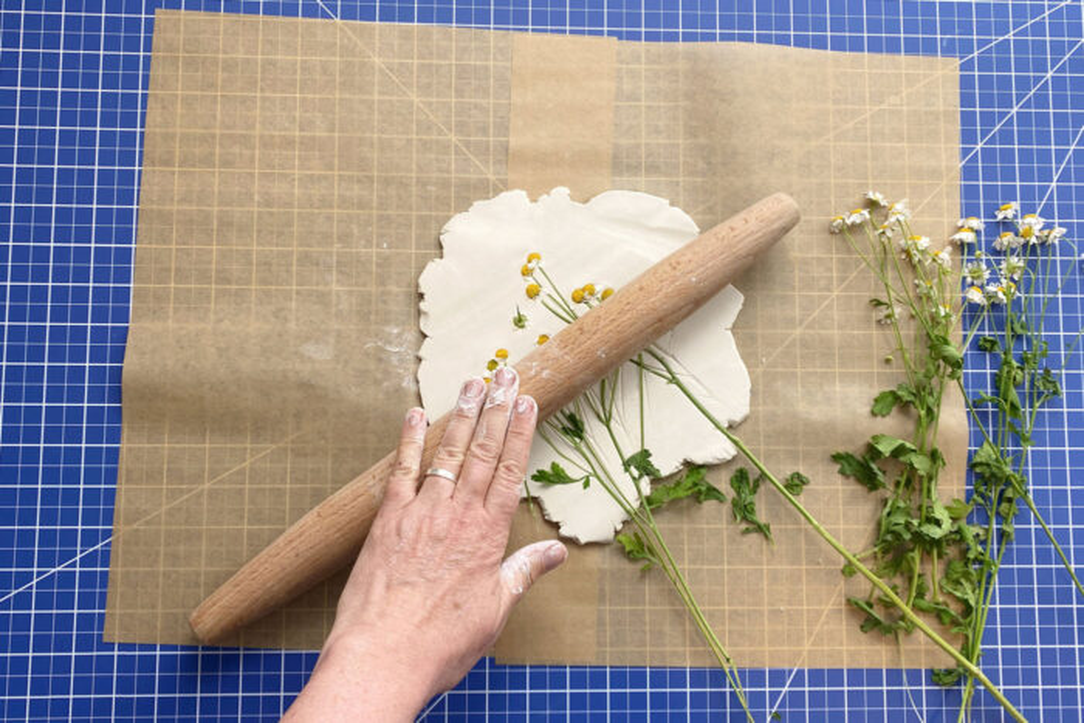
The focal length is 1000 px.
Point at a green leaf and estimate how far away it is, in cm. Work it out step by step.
Position in the image: (685, 489)
Edges: (644, 499), (714, 485)
Span in the image = sqrt((714 - 644)^2 + (499 - 485)^2) = 71 px
Actual span ≈ 4.3 cm
Depth = focal length * actual span / span in the image = 1000 * 4.3 / 71 = 60.6 cm
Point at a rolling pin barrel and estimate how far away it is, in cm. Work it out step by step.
Position in the image: (538, 380)
Edges: (194, 630), (793, 203)
Span in the image = sqrt((793 - 194)^2 + (630 - 203)^2) = 736 px
Actual span ≈ 41.7 cm
Depth = focal length * actual span / span in the image = 1000 * 41.7 / 736 = 56.7 cm
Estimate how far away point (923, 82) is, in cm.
63.0
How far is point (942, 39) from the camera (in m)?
0.64
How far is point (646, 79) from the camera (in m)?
0.62
